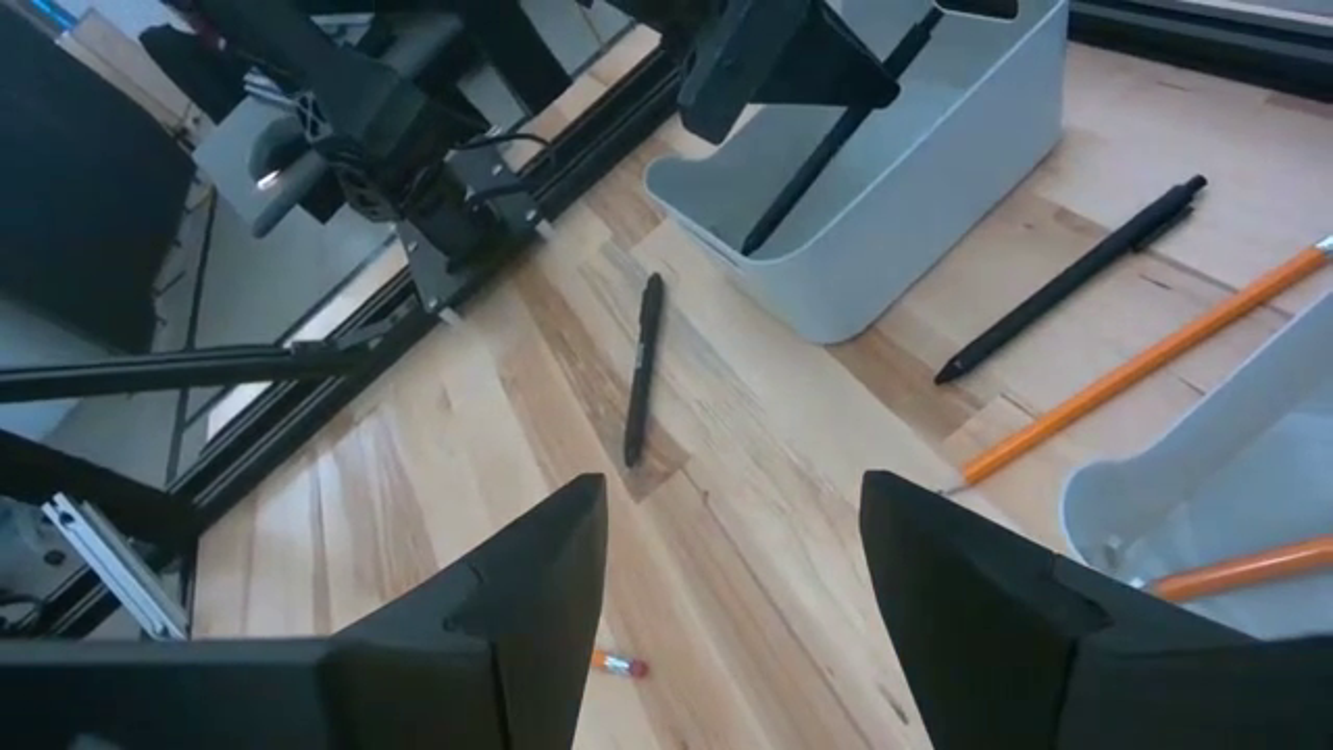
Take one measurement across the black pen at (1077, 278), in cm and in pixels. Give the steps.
True span: about 14.5 cm
Edge pixels: (939, 382), (1207, 181)
Apparent span = sqrt((1207 - 939)^2 + (382 - 181)^2) = 335 px
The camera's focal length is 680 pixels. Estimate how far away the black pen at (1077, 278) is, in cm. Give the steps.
Depth = focal length * true span / apparent span = 680 * 14.5 / 335 = 29.4 cm
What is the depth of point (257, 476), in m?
0.59
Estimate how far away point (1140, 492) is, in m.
0.22
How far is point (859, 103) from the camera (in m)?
0.30
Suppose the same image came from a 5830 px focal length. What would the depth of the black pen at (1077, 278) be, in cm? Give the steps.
Depth = focal length * true span / apparent span = 5830 * 14.5 / 335 = 252.3 cm
